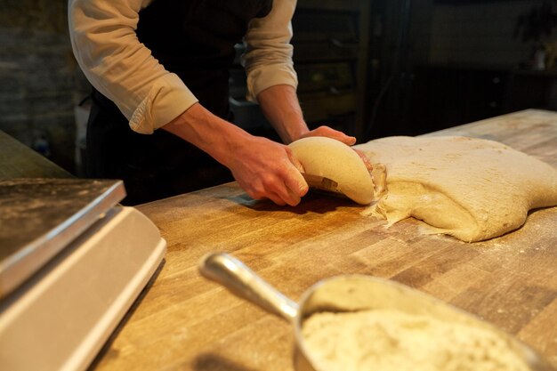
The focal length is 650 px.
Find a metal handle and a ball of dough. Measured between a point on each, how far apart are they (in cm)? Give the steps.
Metal handle: pixel (246, 285), depth: about 67.7 cm
Ball of dough: pixel (335, 165), depth: about 106.8 cm
Offset in the image plane: about 18.5 cm
Depth offset = 106.8 - 67.7 = 39.1 cm
Straight-line distance = sqrt(offset in the image plane^2 + depth offset^2) = sqrt(18.5^2 + 39.1^2) = 43.3 cm
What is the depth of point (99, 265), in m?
0.754
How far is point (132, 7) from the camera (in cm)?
105.2
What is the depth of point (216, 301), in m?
0.819
